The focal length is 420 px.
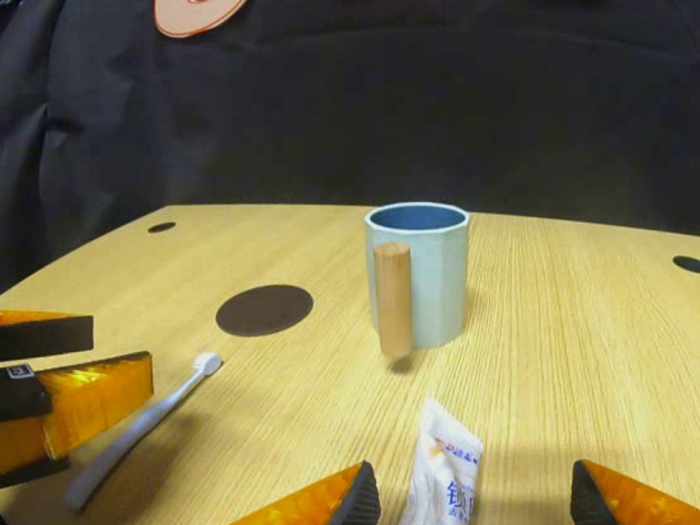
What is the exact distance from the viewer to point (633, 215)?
20.42 inches

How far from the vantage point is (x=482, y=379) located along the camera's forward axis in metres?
0.26

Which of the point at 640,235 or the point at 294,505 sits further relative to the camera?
the point at 640,235

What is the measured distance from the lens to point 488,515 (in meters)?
0.16

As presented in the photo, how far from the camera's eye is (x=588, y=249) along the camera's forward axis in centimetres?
45.4

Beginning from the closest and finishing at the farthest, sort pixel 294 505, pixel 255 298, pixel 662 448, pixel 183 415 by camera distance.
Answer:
pixel 294 505, pixel 662 448, pixel 183 415, pixel 255 298

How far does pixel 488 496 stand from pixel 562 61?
563 millimetres

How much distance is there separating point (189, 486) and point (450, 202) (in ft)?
1.85

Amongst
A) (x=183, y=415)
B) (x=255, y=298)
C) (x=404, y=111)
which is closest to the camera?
(x=183, y=415)

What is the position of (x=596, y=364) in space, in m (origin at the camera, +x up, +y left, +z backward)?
(-0.079, -0.174, -0.252)

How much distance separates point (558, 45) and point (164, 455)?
63.7cm

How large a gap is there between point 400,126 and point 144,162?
0.50 meters

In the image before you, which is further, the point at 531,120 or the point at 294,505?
the point at 531,120

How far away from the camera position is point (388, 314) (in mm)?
258

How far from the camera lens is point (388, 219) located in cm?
31.5

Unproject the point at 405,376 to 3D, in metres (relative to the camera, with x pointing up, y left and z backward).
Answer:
(-0.087, -0.036, -0.272)

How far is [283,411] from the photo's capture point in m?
0.25

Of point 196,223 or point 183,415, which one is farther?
point 196,223

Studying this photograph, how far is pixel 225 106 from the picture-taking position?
0.70 m

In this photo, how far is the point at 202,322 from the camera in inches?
14.81

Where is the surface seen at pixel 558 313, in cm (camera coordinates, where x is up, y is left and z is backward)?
(-4.6, -17.7, -32.4)

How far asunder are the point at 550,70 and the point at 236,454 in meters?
0.59

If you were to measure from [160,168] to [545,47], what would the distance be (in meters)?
0.69
